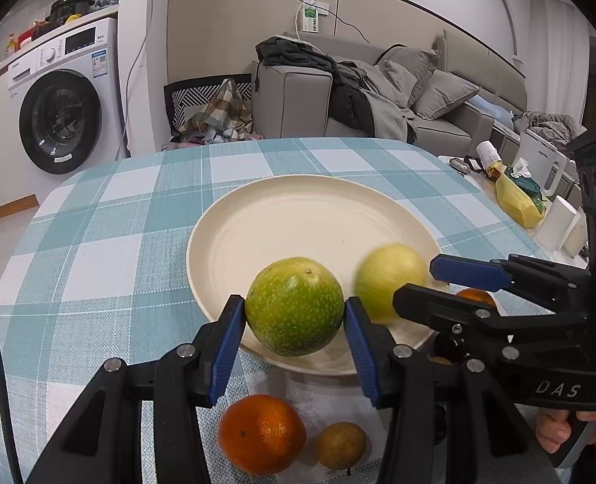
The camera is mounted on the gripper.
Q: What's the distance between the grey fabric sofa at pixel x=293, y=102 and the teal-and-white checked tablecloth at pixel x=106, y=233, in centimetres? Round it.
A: 94
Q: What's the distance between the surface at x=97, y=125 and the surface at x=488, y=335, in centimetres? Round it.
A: 143
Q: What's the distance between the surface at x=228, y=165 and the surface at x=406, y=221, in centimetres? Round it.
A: 27
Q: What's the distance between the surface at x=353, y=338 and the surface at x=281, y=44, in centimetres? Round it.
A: 126
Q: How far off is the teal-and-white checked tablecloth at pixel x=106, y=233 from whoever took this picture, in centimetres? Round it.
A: 24
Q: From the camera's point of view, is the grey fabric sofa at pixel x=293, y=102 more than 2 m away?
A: No.
